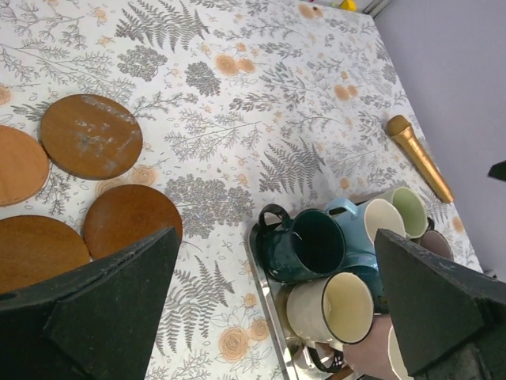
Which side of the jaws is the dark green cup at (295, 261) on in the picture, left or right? right
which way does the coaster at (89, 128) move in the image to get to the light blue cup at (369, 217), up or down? down
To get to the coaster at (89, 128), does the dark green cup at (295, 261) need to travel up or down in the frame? up
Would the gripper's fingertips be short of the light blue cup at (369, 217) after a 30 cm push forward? no
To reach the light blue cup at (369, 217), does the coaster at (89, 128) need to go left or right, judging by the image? right
